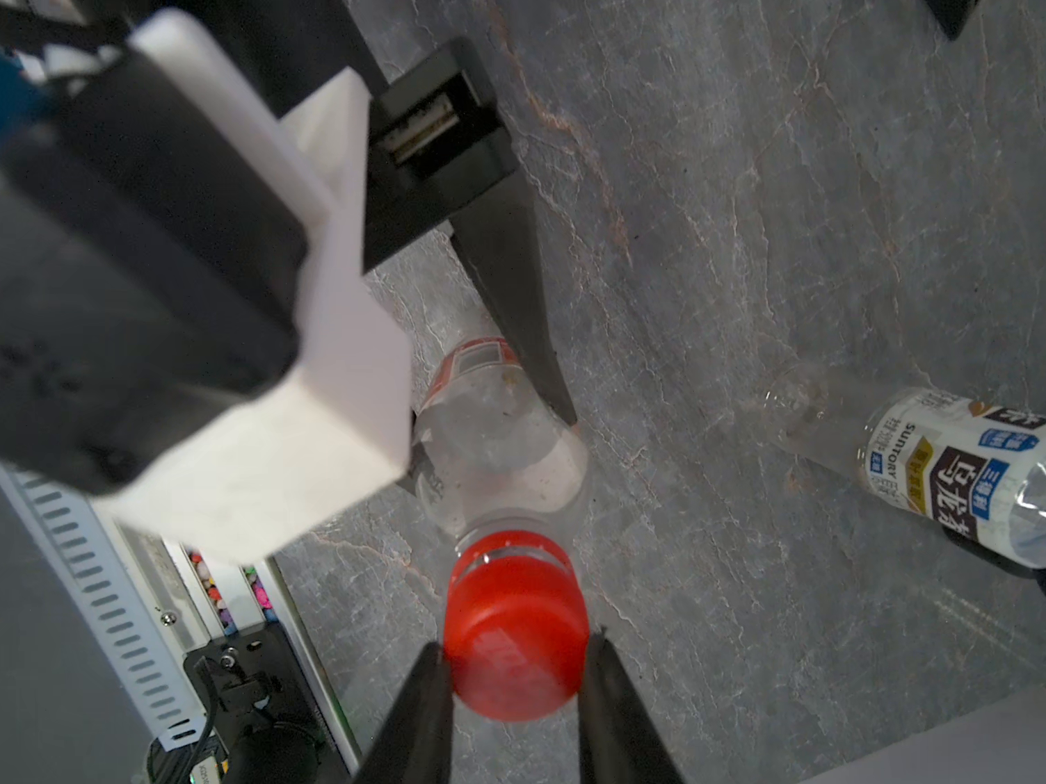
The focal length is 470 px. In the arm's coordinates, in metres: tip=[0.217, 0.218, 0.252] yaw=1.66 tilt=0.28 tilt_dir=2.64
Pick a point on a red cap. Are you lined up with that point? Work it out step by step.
Red cap: pixel (517, 618)
Spot straight below the gripper: (512, 672)
Gap right in the picture ≈ 0.000 m
Gap up in the picture ≈ 0.016 m
Picture right, in the arm's axes = (cos(yaw), sin(yaw)) = (cos(1.66), sin(1.66)) = (-0.089, 0.996)
Picture up, in the arm's axes = (-sin(yaw), cos(yaw)) = (-0.996, -0.089)
Move = gap right × picture right + gap up × picture up = 0.000 × (-0.089, 0.996) + 0.016 × (-0.996, -0.089) = (-0.016, -0.001) m
Goal = tip + move = (0.217, 0.218) + (-0.016, -0.001) = (0.201, 0.217) m
Length of the move = √((-0.016)² + (-0.001)²) = 0.016 m
Lined up (within 0.02 m)? 0.016 < 0.02, so yes
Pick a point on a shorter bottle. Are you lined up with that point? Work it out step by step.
Shorter bottle: pixel (1017, 479)
Spot straight below the gripper: (512, 672)
Gap right in the picture ≈ 0.229 m
Gap up in the picture ≈ -0.001 m
Picture right, in the arm's axes = (cos(yaw), sin(yaw)) = (cos(1.66), sin(1.66)) = (-0.089, 0.996)
Picture up, in the arm's axes = (-sin(yaw), cos(yaw)) = (-0.996, -0.089)
Move = gap right × picture right + gap up × picture up = 0.229 × (-0.089, 0.996) + (-0.001) × (-0.996, -0.089) = (-0.019, 0.228) m
Goal = tip + move = (0.217, 0.218) + (-0.019, 0.228) = (0.198, 0.446) m
Length of the move = √((-0.019)² + 0.228²) = 0.229 m
Lined up (within 0.02 m)? 0.229 ≥ 0.02, so no
